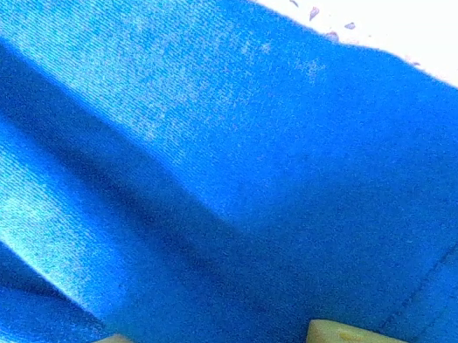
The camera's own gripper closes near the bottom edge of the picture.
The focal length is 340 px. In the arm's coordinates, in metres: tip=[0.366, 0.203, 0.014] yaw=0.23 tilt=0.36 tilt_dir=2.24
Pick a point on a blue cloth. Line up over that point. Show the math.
Blue cloth: pixel (197, 178)
Going straight down, the gripper lands at: (245, 335)
Offset right in the picture ≈ -0.009 m
Offset up in the picture ≈ 0.043 m
Picture right, in the arm's axes = (cos(yaw), sin(yaw)) = (cos(0.23), sin(0.23)) = (0.974, 0.228)
Picture up, in the arm's axes = (-sin(yaw), cos(yaw)) = (-0.228, 0.974)
Move = offset right * picture right + offset up * picture up = -0.009 * (0.974, 0.228) + 0.043 * (-0.228, 0.974) = (-0.019, 0.040) m
Target = tip + move = (0.366, 0.203) + (-0.019, 0.040) = (0.347, 0.243) m
Distance to move = sqrt((-0.019)^2 + 0.040^2) = 0.044 m
Already lined up (within 0.02 m)? 0.044 >= 0.02, so no
